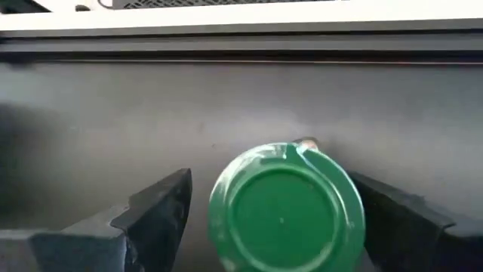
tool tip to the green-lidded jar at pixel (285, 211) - 39mm
